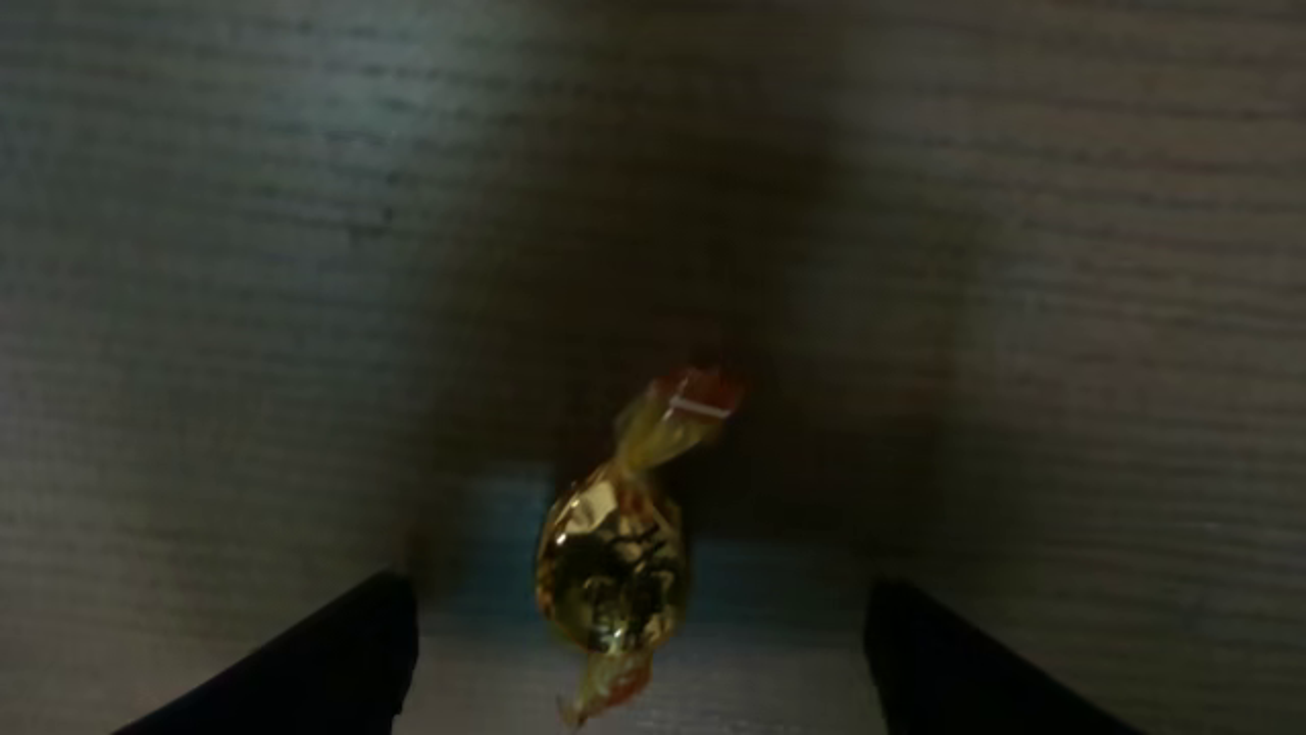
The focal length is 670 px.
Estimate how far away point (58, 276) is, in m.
0.087
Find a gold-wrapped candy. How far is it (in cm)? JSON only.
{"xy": [609, 560], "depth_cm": 8.6}
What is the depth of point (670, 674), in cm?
11.1
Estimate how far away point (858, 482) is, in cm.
9.8
